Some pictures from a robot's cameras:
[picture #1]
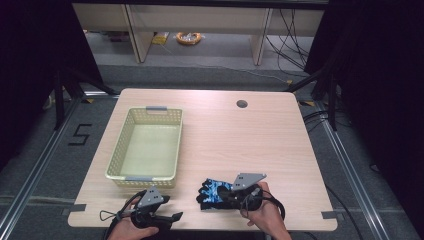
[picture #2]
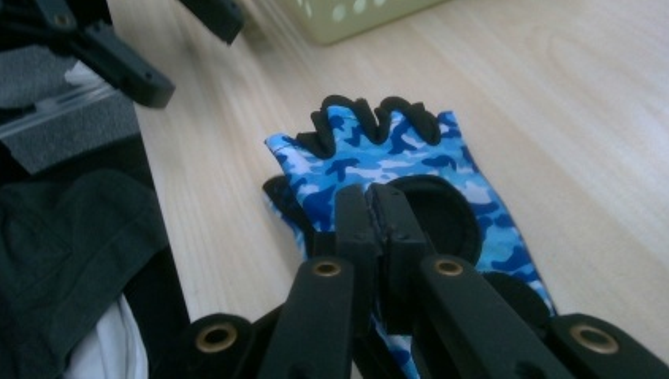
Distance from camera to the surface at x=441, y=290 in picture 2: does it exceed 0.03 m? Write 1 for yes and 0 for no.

1

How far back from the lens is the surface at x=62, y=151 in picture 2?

1.029 m.

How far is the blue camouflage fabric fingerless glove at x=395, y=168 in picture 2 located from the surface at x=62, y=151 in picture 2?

1.224 m.

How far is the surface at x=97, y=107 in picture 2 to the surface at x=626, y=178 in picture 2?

1.341 m.

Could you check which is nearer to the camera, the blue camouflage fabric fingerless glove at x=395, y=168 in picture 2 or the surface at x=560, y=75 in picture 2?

The blue camouflage fabric fingerless glove at x=395, y=168 in picture 2.

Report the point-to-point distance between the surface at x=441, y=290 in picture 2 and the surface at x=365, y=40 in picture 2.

0.208 m.

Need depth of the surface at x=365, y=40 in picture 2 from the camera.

0.233 m.

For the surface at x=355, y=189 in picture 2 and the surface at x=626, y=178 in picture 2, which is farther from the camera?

The surface at x=626, y=178 in picture 2.

